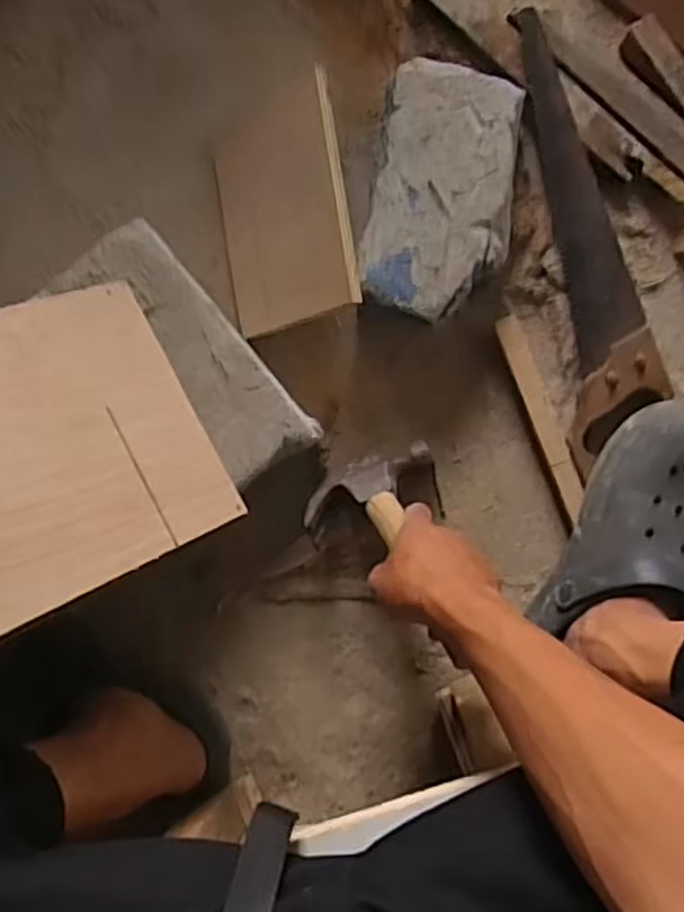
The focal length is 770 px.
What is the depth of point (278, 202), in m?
0.67
